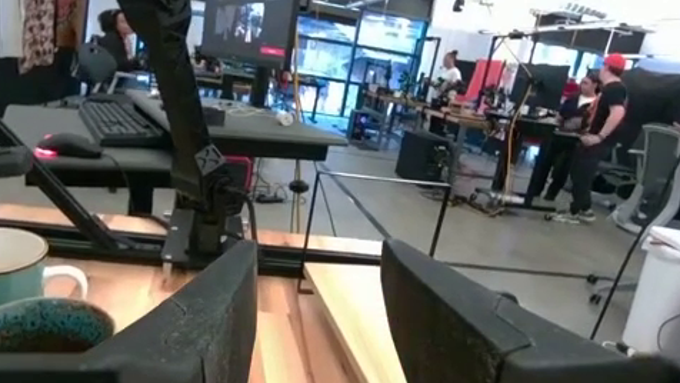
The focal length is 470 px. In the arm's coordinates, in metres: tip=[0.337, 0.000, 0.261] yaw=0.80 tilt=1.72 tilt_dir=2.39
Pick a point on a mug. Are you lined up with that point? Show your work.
Mug: pixel (37, 325)
Where the gripper would land if lowered straight down: below the image
Gap right in the image ≈ -0.170 m
Gap up in the image ≈ 0.221 m
Image right, in the arm's axes = (cos(yaw), sin(yaw)) = (cos(0.80), sin(0.80)) = (0.697, 0.717)
Image up, in the arm's axes = (-sin(yaw), cos(yaw)) = (-0.717, 0.697)
Move = gap right × image right + gap up × image up = -0.170 × (0.697, 0.717) + 0.221 × (-0.717, 0.697) = (-0.277, 0.032) m
Target = tip + move = (0.337, 0.000) + (-0.277, 0.032) = (0.060, 0.032) m
Length of the move = √((-0.277)² + 0.032²) = 0.279 m
Lined up (within 0.02 m)? 0.279 ≥ 0.02, so no
